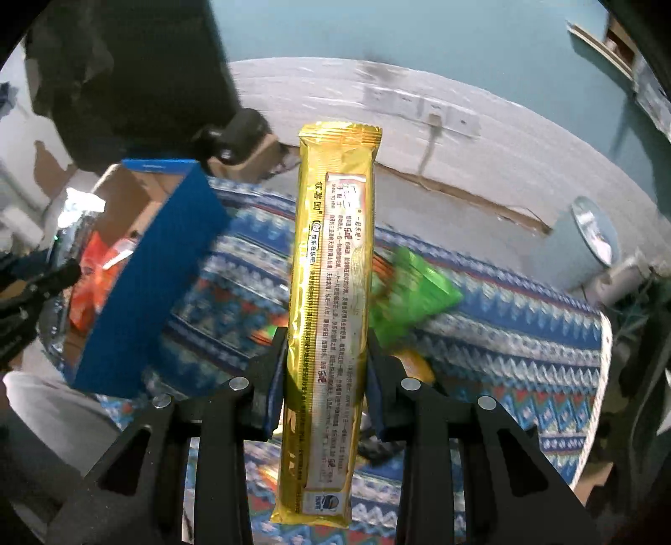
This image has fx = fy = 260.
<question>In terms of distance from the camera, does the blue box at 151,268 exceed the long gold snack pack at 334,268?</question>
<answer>Yes.</answer>
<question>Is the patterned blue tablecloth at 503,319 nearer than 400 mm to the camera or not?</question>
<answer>Yes.</answer>
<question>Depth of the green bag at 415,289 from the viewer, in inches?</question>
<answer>9.2 in.</answer>
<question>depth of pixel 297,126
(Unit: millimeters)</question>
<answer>839 mm.</answer>
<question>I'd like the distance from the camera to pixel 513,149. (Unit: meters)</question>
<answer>0.544 m.</answer>
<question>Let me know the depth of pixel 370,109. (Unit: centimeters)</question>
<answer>67.3 cm.</answer>
